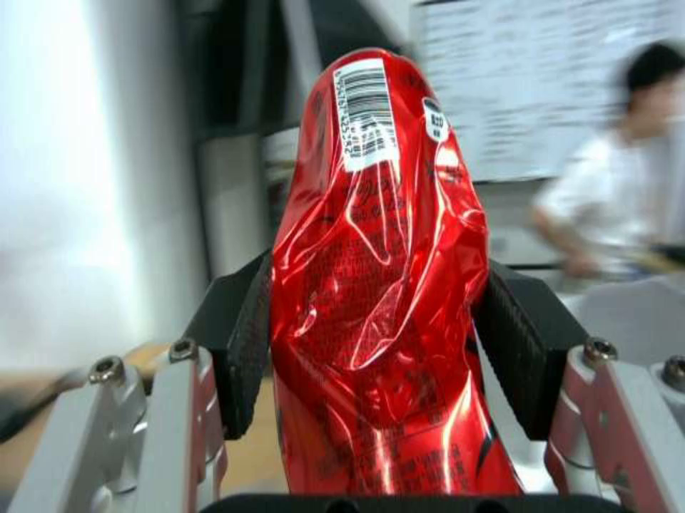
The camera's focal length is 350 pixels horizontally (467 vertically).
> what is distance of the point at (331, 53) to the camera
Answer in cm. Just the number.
109.4
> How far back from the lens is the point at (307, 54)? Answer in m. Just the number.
1.055
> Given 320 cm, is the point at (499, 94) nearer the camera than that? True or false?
True
